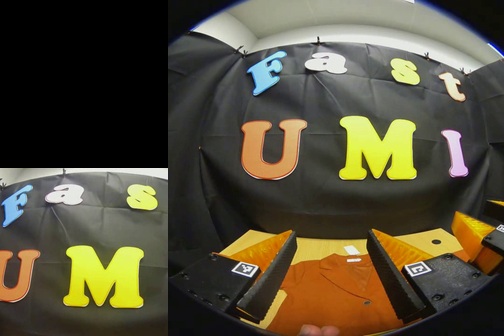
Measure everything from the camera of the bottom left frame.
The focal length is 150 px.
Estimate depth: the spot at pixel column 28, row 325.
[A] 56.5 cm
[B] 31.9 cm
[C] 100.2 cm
A
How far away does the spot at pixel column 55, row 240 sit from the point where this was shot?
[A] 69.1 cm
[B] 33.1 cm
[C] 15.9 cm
A
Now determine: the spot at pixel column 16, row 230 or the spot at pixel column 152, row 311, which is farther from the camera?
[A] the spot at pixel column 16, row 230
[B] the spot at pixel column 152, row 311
A
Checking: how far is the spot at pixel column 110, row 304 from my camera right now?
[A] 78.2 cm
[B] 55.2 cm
B
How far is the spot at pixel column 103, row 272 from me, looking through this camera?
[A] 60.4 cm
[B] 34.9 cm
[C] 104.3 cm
A
